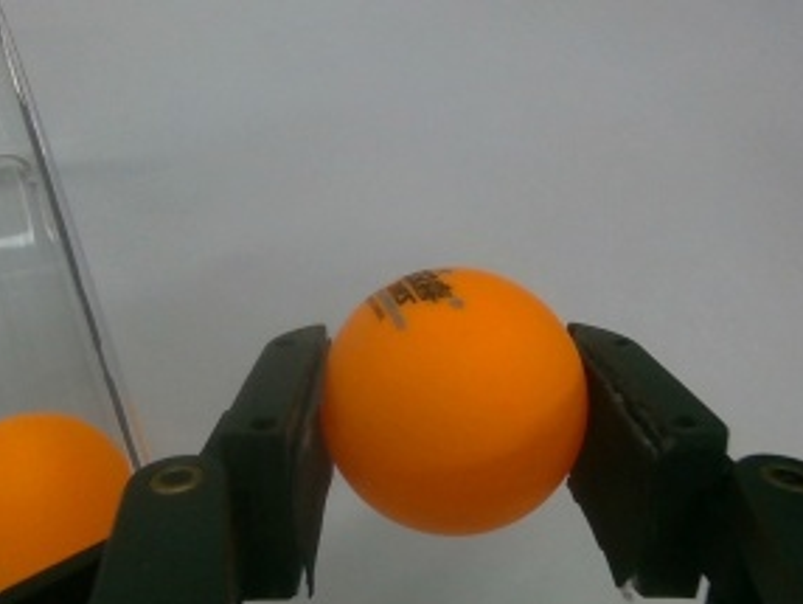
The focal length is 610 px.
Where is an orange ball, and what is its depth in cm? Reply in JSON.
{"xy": [456, 375], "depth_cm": 6.5}
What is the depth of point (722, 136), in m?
0.326
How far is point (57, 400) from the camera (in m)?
0.176
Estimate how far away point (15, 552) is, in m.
0.122
